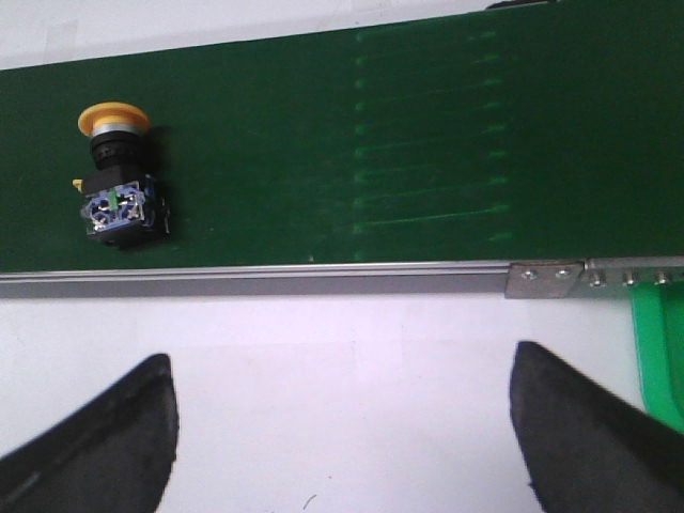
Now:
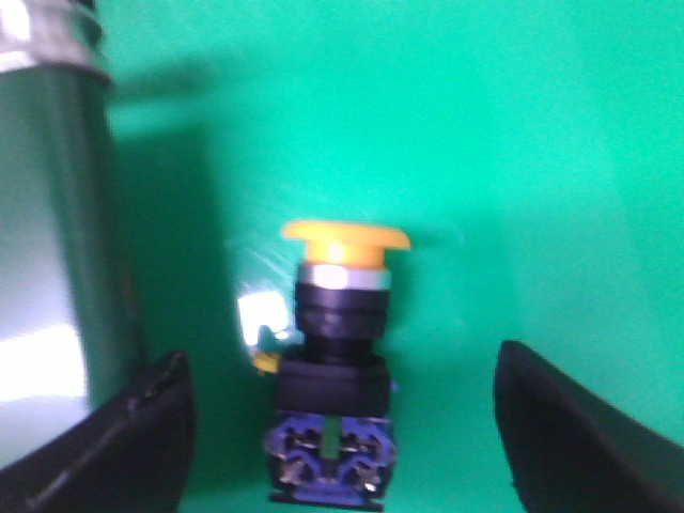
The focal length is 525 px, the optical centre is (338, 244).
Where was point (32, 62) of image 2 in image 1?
out of view
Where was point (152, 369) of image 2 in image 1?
on the gripper
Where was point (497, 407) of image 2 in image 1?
on the gripper
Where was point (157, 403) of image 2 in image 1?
on the gripper
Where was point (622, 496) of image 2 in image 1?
on the gripper
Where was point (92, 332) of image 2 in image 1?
out of view
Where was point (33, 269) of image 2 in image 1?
out of view
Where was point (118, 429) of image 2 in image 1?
on the gripper
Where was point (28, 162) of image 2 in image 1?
out of view
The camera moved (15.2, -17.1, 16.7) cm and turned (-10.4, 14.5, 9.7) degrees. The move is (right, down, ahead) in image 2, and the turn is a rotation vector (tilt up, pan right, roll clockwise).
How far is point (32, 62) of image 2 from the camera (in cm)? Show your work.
In image 1: out of view, so can't triangulate
Depth ≈ 11.6 cm
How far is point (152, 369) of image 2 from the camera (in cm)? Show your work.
In image 1: it moves with the camera, so can't triangulate
Depth ≈ 10.4 cm
